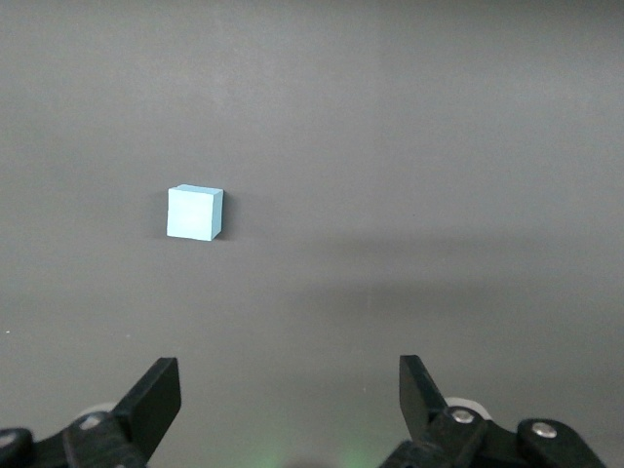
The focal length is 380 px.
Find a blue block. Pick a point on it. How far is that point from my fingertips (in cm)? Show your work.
Where the fingertips would meet: at (291, 381), depth ≈ 16.4 cm
Blue block: at (196, 207), depth ≈ 48.7 cm
Forward = object depth - fingertip depth = 48.7 - 16.4 = 32.3 cm
Right of the fingertips ≈ -14.3 cm
Down from the fingertips ≈ -10.2 cm
Straight-line distance = √(forward² + right² + down²) = √(32.3² + (-14.3)² + (-10.2)²) = 36.8 cm
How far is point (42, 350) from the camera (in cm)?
59.5
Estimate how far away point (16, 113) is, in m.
0.511
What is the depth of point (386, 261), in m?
0.564
